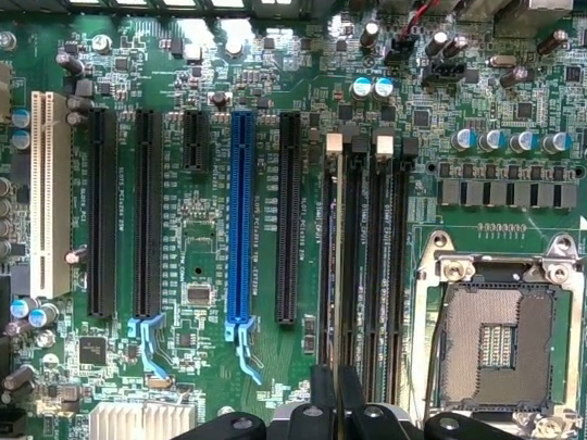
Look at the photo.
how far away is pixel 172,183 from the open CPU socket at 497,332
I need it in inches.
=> roughly 6.3 in
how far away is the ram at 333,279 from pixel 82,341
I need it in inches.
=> roughly 4.6 in
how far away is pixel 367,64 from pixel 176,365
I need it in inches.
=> roughly 6.3 in
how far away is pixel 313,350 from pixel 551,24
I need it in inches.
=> roughly 7.0 in
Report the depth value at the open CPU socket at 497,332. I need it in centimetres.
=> roughly 19.0 cm
